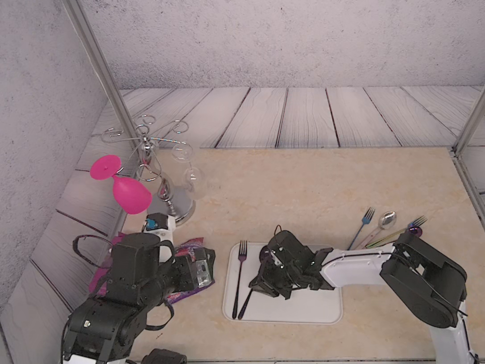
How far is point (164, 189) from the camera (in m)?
1.00
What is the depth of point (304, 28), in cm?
93.9
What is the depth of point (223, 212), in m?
1.07
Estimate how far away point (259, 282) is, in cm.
81.1
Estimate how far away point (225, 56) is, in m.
1.00
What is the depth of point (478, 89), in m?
1.08
